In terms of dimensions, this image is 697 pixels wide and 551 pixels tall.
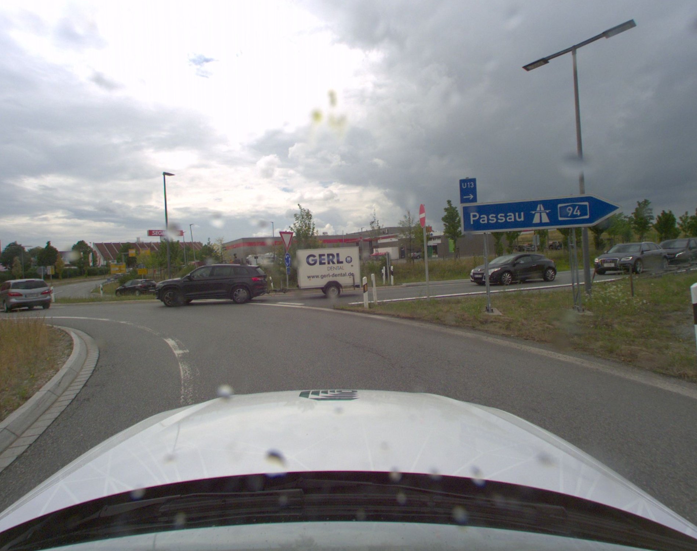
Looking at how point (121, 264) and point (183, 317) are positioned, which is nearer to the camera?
point (183, 317)

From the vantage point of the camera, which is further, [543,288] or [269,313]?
[543,288]

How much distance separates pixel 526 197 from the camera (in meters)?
9.26

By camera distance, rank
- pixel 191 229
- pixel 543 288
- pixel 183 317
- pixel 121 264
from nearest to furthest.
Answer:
1. pixel 183 317
2. pixel 543 288
3. pixel 191 229
4. pixel 121 264

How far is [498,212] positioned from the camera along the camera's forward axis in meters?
9.17

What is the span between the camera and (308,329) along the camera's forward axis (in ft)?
26.2

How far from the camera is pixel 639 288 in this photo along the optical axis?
1230 centimetres

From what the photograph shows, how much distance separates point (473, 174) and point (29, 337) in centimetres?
1077

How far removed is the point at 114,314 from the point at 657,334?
14943 mm

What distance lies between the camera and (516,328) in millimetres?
7312

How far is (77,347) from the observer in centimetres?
606

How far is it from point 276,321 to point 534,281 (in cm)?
1368

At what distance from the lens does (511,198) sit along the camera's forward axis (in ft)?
30.5

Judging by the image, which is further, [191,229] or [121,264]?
[121,264]

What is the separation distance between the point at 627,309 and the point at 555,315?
1.64 metres

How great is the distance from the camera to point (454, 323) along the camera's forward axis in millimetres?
8033

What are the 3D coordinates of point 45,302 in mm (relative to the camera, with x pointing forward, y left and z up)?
(16660, 15018, -1338)

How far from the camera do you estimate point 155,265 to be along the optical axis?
51379 millimetres

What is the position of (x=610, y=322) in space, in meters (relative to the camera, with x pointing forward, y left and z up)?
(7.87, -5.40, -0.95)

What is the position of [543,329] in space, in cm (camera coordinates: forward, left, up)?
(686, -355, -96)

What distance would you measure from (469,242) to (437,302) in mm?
57731

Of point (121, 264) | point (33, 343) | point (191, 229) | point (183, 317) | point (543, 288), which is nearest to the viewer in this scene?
point (33, 343)

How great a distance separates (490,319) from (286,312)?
5.65 meters
